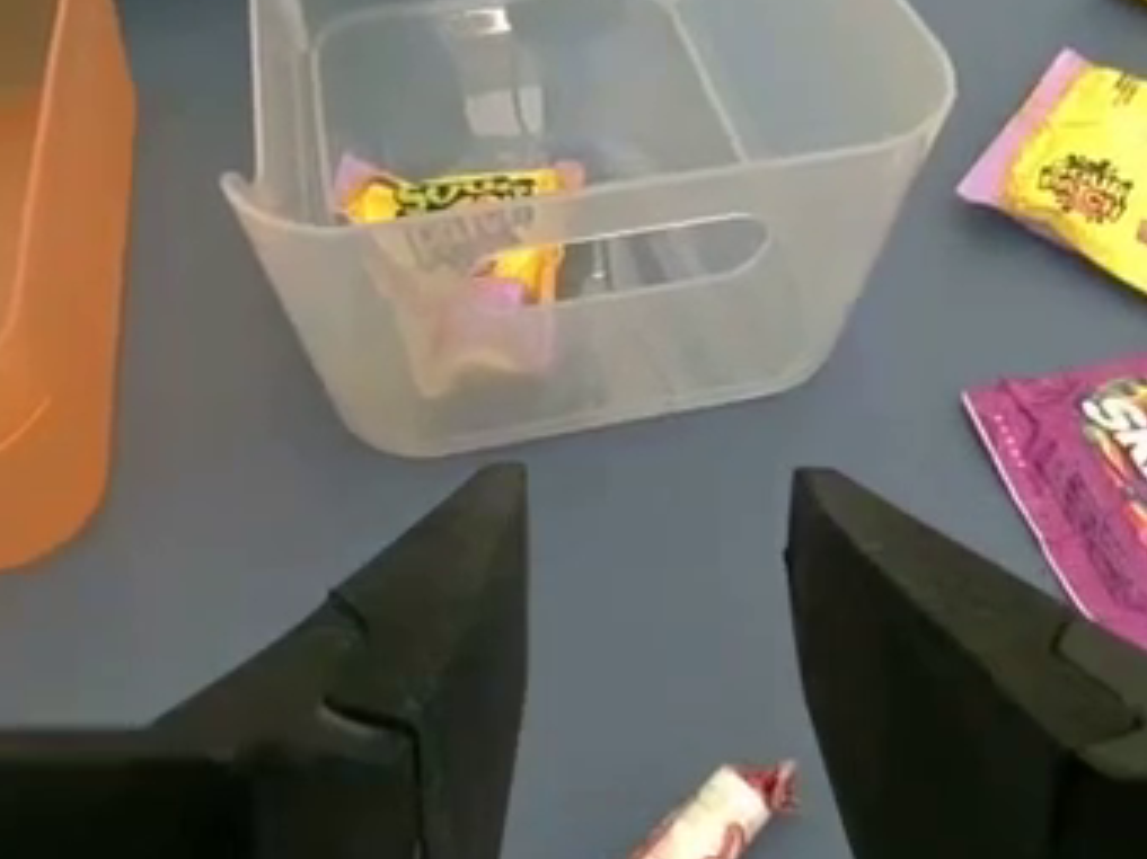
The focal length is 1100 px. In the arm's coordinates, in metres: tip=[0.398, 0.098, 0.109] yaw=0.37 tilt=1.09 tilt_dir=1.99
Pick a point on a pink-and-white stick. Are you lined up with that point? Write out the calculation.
Pink-and-white stick: at (678, 857)
Where the gripper would land if it went straight down: (683, 835)
Error right in the image ≈ -0.001 m
Error up in the image ≈ -0.003 m
Image right, in the arm's axes = (cos(yaw), sin(yaw)) = (cos(0.37), sin(0.37)) = (0.932, 0.362)
Image up, in the arm's axes = (-sin(yaw), cos(yaw)) = (-0.362, 0.932)
Move = error right × image right + error up × image up = -0.001 × (0.932, 0.362) + (-0.003) × (-0.362, 0.932) = (0.000, -0.003) m
Goal = tip + move = (0.398, 0.098) + (0.000, -0.003) = (0.398, 0.095) m
Length of the move = √(0.000² + (-0.003)²) = 0.003 m
Lined up (within 0.02 m)? 0.003 < 0.02, so yes
